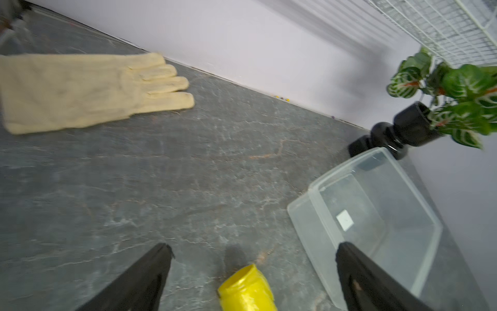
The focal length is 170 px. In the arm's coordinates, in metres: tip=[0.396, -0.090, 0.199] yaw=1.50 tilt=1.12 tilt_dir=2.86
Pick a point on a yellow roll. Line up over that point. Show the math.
Yellow roll: pixel (246, 289)
Spot straight below the gripper: (196, 269)
Offset right in the image ≈ 0.056 m
Offset up in the image ≈ -0.020 m
Image right, in the arm's axes = (cos(yaw), sin(yaw)) = (cos(1.50), sin(1.50)) = (0.071, 0.997)
Image up, in the arm's axes = (-sin(yaw), cos(yaw)) = (-0.997, 0.071)
Move = offset right × image right + offset up × image up = 0.056 × (0.071, 0.997) + (-0.020) × (-0.997, 0.071) = (0.024, 0.054) m
Target = tip + move = (0.396, -0.090) + (0.024, 0.054) = (0.420, -0.036) m
Distance to move = √(0.024² + 0.054²) = 0.059 m
Lined up already (within 0.02 m)? 0.059 ≥ 0.02, so no
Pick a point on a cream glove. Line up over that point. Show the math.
Cream glove: pixel (81, 91)
Spot straight below the gripper: (196, 269)
Offset right in the image ≈ -0.215 m
Offset up in the image ≈ 0.213 m
Image right, in the arm's axes = (cos(yaw), sin(yaw)) = (cos(1.50), sin(1.50)) = (0.071, 0.997)
Image up, in the arm's axes = (-sin(yaw), cos(yaw)) = (-0.997, 0.071)
Move = offset right × image right + offset up × image up = -0.215 × (0.071, 0.997) + 0.213 × (-0.997, 0.071) = (-0.228, -0.199) m
Target = tip + move = (0.396, -0.090) + (-0.228, -0.199) = (0.168, -0.289) m
Distance to move = √((-0.228)² + (-0.199)²) = 0.303 m
Lined up already (within 0.02 m)? 0.303 ≥ 0.02, so no
